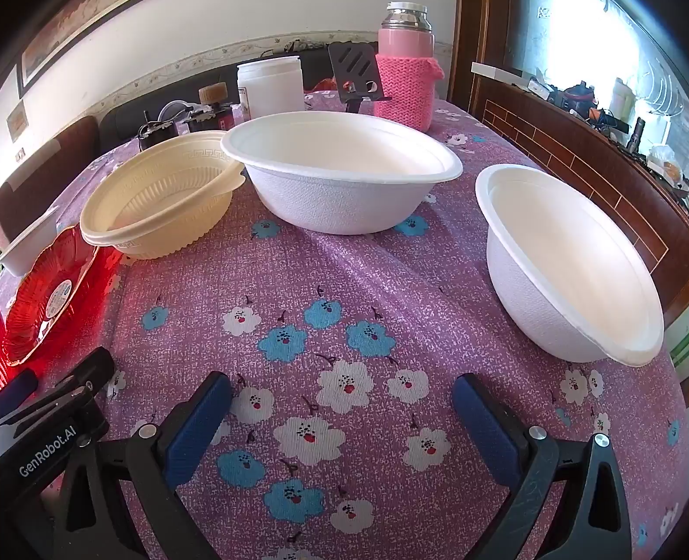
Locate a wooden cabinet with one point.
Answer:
(586, 170)

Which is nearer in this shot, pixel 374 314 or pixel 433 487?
pixel 433 487

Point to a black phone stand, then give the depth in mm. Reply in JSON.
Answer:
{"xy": [355, 70], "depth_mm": 214}

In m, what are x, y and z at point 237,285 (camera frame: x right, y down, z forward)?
(-0.060, 0.003, 0.141)

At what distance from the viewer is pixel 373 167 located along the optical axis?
0.185 meters

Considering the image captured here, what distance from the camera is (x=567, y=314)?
71mm

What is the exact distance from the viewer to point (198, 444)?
0.067 metres

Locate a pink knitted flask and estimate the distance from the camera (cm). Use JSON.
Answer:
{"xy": [405, 70], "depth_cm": 21.5}

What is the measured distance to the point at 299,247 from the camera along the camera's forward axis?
15.9 cm

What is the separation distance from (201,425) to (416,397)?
85 mm

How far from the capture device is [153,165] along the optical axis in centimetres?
17.9

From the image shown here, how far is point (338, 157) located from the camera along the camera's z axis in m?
0.188

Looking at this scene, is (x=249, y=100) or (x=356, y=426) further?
(x=249, y=100)

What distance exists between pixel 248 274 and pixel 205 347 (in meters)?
0.048

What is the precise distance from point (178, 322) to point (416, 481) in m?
0.139

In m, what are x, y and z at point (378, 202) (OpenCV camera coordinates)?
(0.016, -0.036, 0.121)

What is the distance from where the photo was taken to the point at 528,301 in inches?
3.87

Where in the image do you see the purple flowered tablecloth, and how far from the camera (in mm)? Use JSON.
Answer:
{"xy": [329, 292], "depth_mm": 137}

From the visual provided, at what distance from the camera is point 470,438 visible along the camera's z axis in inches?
3.51

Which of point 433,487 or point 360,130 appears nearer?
point 433,487

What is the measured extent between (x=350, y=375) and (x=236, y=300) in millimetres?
72

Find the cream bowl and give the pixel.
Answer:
(163,205)

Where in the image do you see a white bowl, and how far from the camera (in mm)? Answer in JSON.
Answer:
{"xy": [342, 179], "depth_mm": 103}
